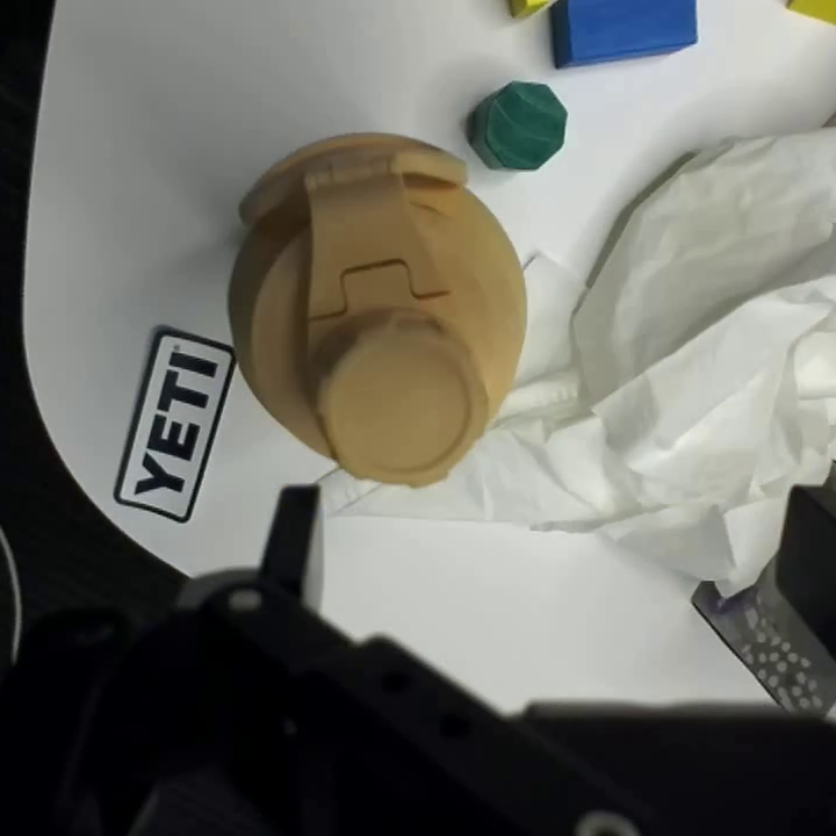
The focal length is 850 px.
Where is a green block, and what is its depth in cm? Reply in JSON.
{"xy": [518, 125], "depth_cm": 40.6}
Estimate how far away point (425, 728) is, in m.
0.084
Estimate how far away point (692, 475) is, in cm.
44.2
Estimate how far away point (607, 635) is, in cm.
54.3
